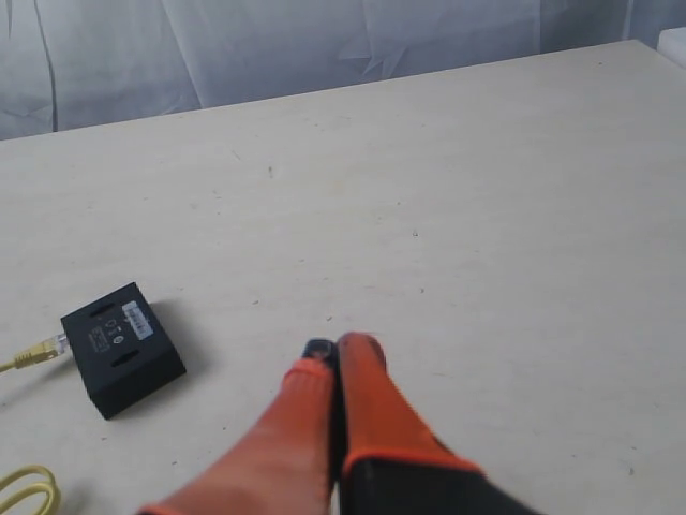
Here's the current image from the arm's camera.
Need depth of the plug from the camera.
344 mm

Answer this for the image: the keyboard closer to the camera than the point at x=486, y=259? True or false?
Can't see any keyboard

distance camera the black network box
321 mm

